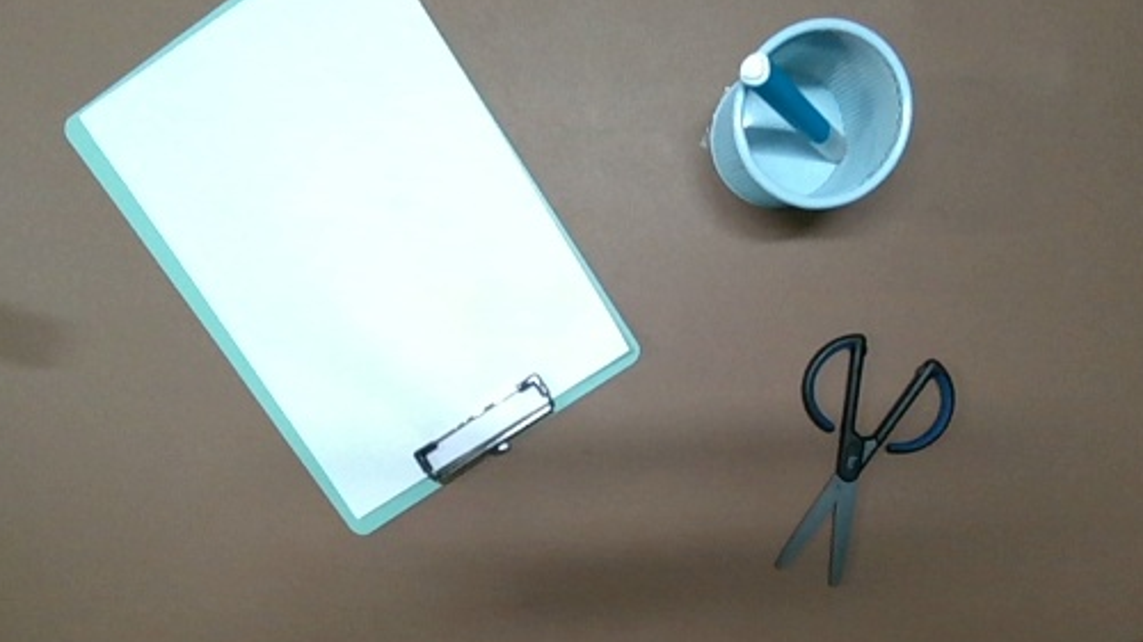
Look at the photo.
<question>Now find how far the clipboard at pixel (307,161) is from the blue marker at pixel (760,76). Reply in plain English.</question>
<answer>Roughly 27.8 centimeters.</answer>
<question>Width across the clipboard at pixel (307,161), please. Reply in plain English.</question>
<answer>It measures about 30.7 centimeters.</answer>
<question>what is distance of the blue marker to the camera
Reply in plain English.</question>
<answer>Looks like 41.4 centimeters.</answer>
